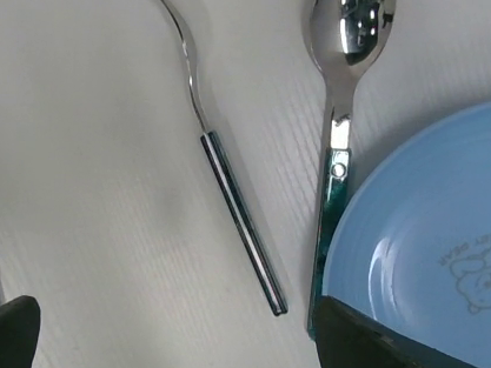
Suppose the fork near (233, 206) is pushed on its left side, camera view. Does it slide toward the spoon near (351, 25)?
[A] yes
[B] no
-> A
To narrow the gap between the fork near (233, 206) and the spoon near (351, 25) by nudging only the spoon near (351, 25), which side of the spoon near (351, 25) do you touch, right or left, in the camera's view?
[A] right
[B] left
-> A
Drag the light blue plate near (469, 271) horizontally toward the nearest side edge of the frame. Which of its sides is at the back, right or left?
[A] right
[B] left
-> B
